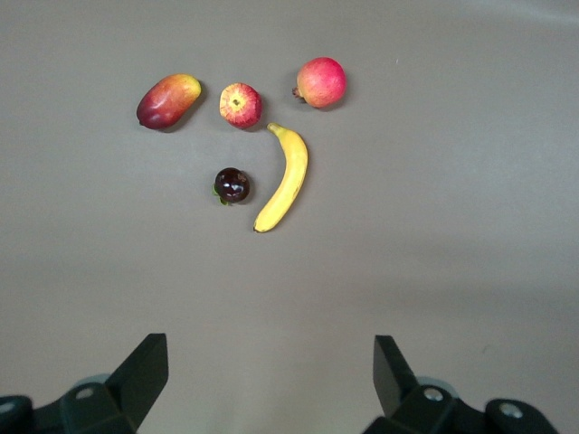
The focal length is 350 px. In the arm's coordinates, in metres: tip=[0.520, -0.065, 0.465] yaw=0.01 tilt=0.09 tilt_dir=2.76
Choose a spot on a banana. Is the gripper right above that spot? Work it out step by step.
Banana: pixel (285, 176)
Spot straight below the gripper: (310, 241)
Error right in the picture ≈ -0.039 m
Error up in the picture ≈ 0.114 m
Picture right, in the arm's axes = (cos(yaw), sin(yaw)) = (cos(0.01), sin(0.01)) = (1.000, 0.010)
Picture up, in the arm's axes = (-sin(yaw), cos(yaw)) = (-0.010, 1.000)
Move = error right * picture right + error up * picture up = -0.039 * (1.000, 0.010) + 0.114 * (-0.010, 1.000) = (-0.040, 0.114) m
Target = tip + move = (0.520, -0.065) + (-0.040, 0.114) = (0.480, 0.049) m
Length of the move = sqrt((-0.040)^2 + 0.114^2) = 0.121 m
Lined up (within 0.02 m)? 0.121 >= 0.02, so no
